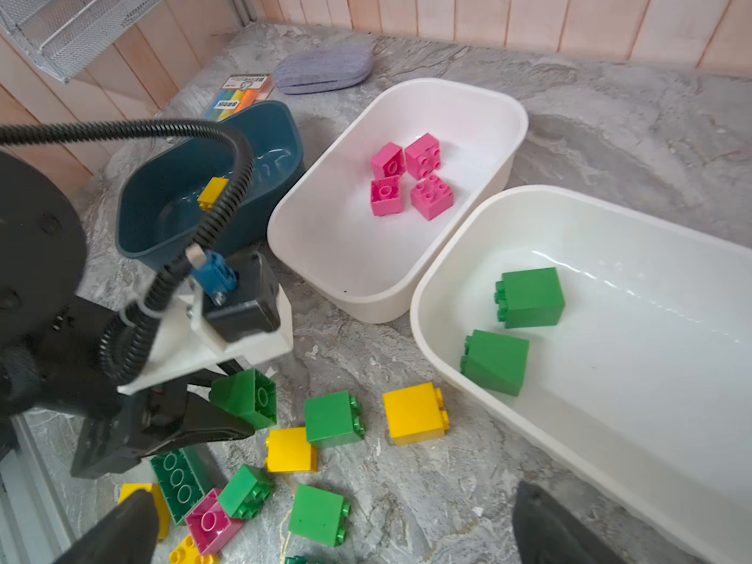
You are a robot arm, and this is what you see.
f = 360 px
From the camera, which is not to the left of the other, the green brick at pixel x=530, y=297 or the yellow cube at pixel x=417, y=419?
(A) the yellow cube
(B) the green brick
Answer: B
If a vertical crop line were drawn between the yellow cube at pixel x=417, y=419 and the green brick at pixel x=530, y=297, which side, right or left, should you keep to retain the yellow cube at pixel x=417, y=419?
(A) right
(B) left
Answer: B
With image rows numbered from the top starting at zero, is the row number of the yellow cube at pixel x=417, y=419 smaller than that of the green brick at pixel x=530, y=297?
(A) no
(B) yes
Answer: A
